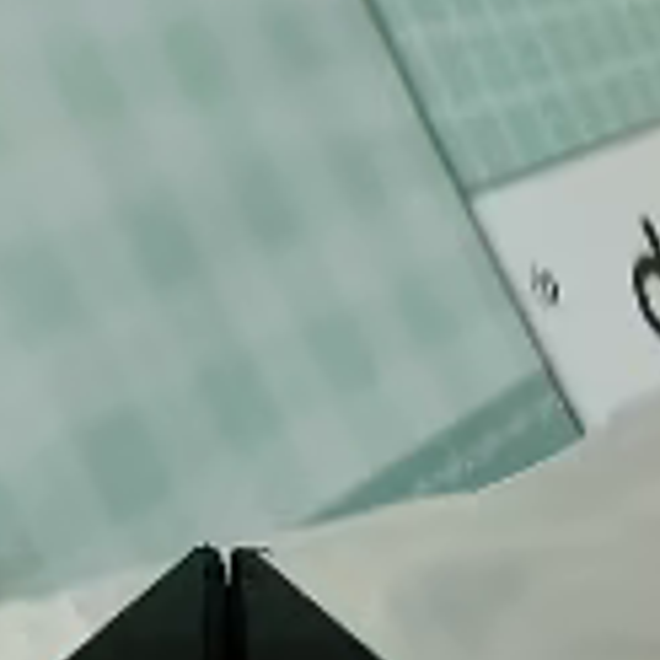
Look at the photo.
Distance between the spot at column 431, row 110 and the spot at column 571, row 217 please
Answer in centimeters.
13.2 cm
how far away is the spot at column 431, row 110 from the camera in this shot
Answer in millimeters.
770 mm
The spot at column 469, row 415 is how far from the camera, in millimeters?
697 mm
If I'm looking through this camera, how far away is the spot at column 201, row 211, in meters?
0.604 m
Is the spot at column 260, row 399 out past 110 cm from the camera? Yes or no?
No
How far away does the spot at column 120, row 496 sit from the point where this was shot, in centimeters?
52.0 cm
